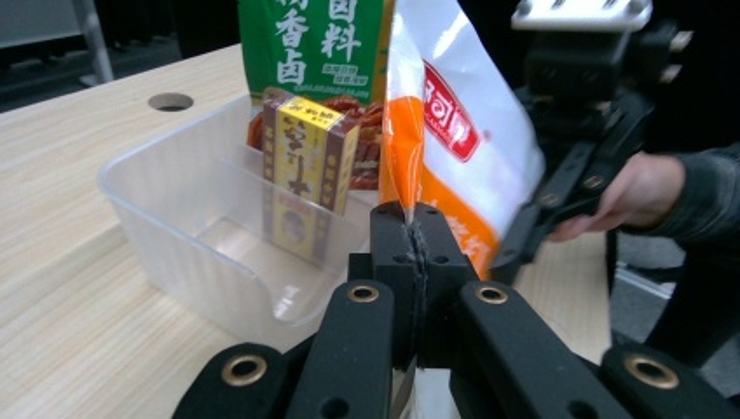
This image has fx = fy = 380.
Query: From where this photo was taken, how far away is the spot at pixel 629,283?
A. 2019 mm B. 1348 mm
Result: B
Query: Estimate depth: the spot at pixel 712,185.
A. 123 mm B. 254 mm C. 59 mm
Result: B
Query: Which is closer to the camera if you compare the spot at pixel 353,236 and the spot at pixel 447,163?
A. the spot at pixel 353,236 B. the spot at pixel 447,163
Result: B
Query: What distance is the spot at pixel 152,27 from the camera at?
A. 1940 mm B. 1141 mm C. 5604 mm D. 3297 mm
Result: A
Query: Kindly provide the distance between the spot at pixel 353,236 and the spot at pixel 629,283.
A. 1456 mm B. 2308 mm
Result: A
